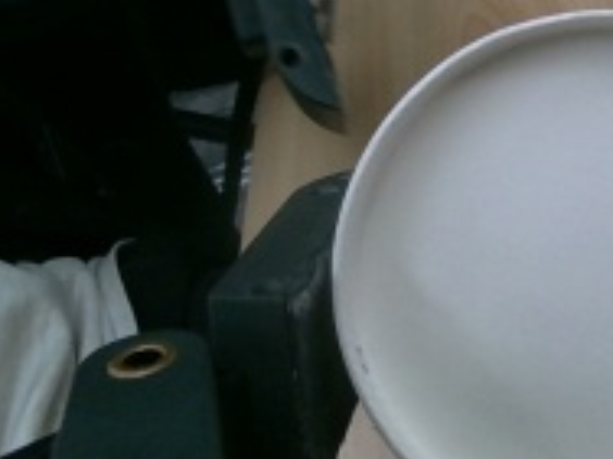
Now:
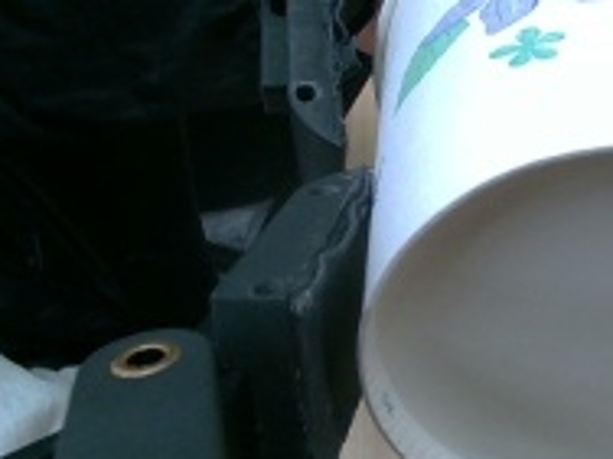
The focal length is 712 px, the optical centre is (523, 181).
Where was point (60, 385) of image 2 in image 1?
[40, 277]
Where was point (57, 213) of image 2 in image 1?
[22, 103]
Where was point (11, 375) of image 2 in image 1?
out of view
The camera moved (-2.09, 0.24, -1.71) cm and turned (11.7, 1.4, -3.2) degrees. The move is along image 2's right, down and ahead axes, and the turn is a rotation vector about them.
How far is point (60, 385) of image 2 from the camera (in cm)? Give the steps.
Match in image 1: (40, 277)
Lens distortion: small
With the camera's turn undone = (40, 277) rotated by (-11.7, -1.4, 3.2) degrees = (-19, 404)
Parallax in x = -19 − 60 = -79 px
Pixels from centre = -19 − 523 = -542 px
Depth = (focal length × move right − pixels from centre × move ahead) ÷ parallax = (712 × (-2.09) − (-542) × (-1.71)) ÷ (-79) = (-1488.08 − 926.82) ÷ (-79) = -2414.9 ÷ (-79) = 30.6 cm
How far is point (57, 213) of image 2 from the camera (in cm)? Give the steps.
Match in image 1: (22, 103)
Lens distortion: small
With the camera's turn undone = (22, 103) rotated by (-11.7, -1.4, 3.2) degrees = (0, 220)
Parallax in x = 0 − 57 = -57 px
Pixels from centre = 0 − 523 = -523 px
Depth = (focal length × move right − pixels from centre × move ahead) ÷ parallax = (712 × (-2.09) − (-523) × (-1.71)) ÷ (-57) = (-1488.08 − 894.33) ÷ (-57) = -2382.41 ÷ (-57) = 41.8 cm
